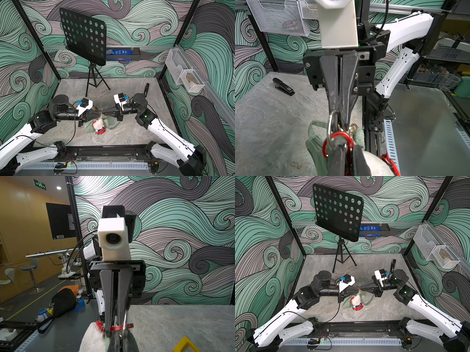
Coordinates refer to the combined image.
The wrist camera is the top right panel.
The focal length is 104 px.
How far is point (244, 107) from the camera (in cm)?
55.4
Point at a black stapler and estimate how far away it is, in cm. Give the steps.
Position in the image: (284, 87)
Edges: (272, 80), (292, 95)
Size in pixels = sqrt((292 - 272)**2 + (95 - 80)**2) = 25 px
True size ~ 16.1 cm
Depth = focal length * true size / size in pixels = 104 * 16.1 / 25 = 67.0 cm
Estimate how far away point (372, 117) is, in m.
0.539
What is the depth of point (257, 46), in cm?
67.9
